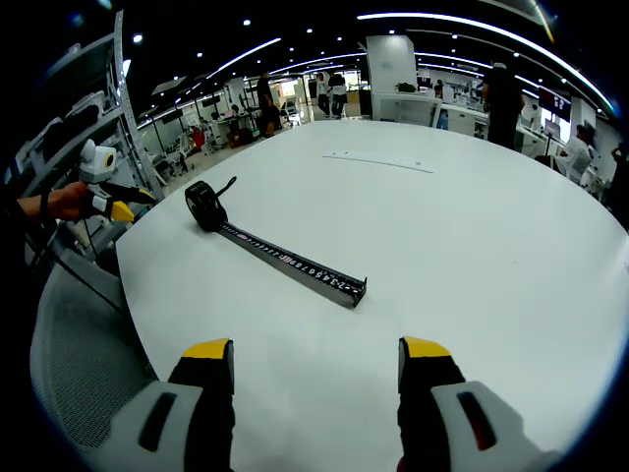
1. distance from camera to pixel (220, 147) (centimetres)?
About 447.9 cm
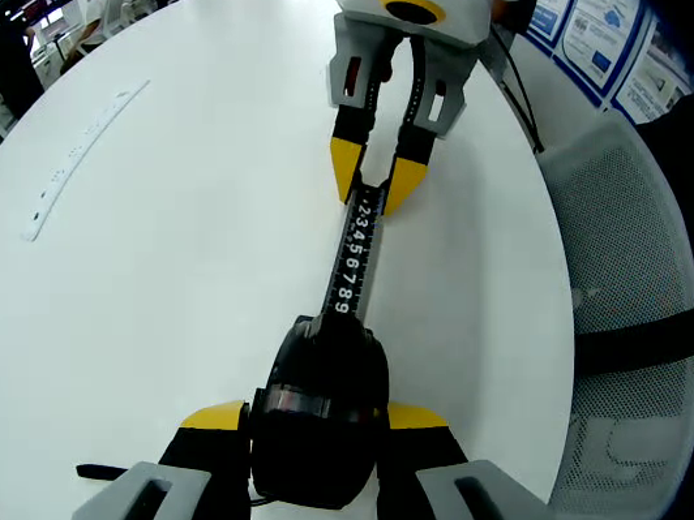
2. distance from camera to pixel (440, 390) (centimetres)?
About 16.4 cm
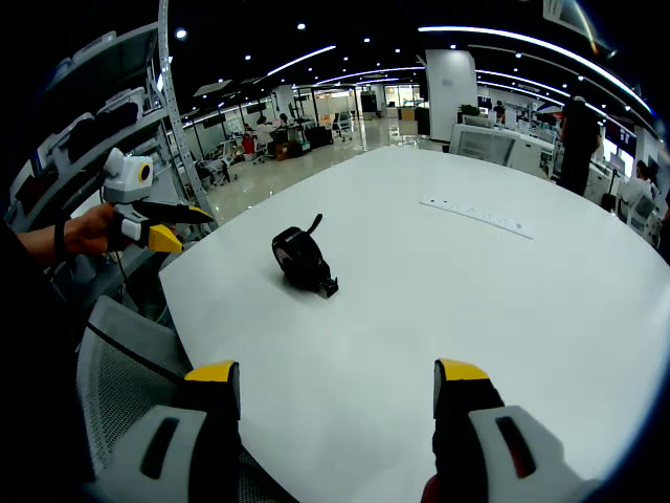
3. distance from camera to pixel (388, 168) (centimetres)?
About 73.9 cm
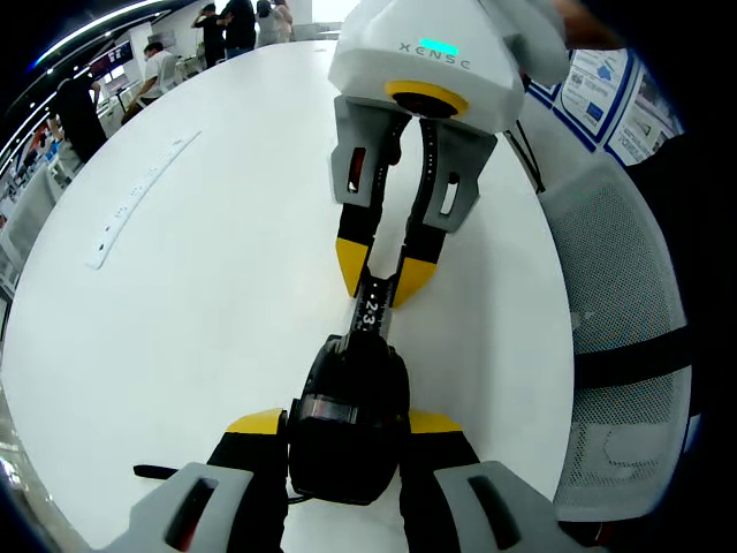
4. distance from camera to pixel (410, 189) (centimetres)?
About 24.5 cm
